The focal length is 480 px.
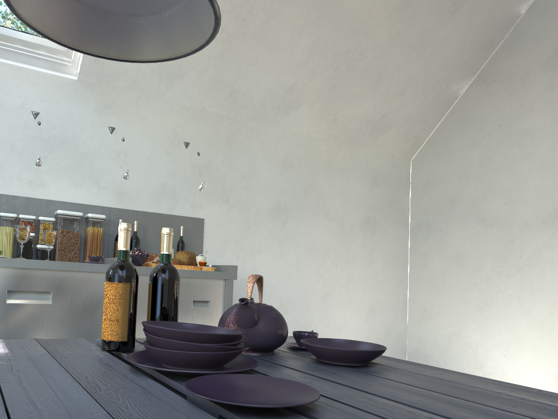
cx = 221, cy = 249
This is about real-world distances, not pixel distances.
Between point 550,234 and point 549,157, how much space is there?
24.4 inches

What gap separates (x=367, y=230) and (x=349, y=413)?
414cm

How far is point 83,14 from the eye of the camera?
110cm

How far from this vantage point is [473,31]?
4.09 m

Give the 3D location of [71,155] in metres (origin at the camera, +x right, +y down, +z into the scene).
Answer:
(-1.04, -0.67, 3.37)

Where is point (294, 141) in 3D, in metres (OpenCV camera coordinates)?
(0.68, -0.99, 4.31)

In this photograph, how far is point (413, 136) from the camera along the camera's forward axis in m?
4.79

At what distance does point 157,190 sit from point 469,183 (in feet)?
9.56

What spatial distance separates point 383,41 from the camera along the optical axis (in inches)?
154

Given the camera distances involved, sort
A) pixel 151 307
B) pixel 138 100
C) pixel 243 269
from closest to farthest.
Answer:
pixel 151 307
pixel 138 100
pixel 243 269

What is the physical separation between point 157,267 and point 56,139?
2340 mm

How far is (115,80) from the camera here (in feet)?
11.4

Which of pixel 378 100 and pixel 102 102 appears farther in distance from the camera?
pixel 378 100

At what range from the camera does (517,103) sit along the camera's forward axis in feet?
13.4

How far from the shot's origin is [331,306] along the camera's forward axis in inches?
175

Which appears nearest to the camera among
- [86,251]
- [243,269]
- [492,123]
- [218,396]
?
[218,396]

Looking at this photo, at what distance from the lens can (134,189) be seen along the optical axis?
3.58 m

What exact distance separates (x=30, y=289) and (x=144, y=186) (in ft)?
4.15

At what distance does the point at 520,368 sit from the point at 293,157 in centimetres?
257

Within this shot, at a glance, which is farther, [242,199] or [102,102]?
[242,199]

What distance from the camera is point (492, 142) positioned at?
14.0 feet

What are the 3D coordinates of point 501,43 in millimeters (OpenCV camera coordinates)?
(2532, -1843, 4262)

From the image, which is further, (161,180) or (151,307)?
(161,180)
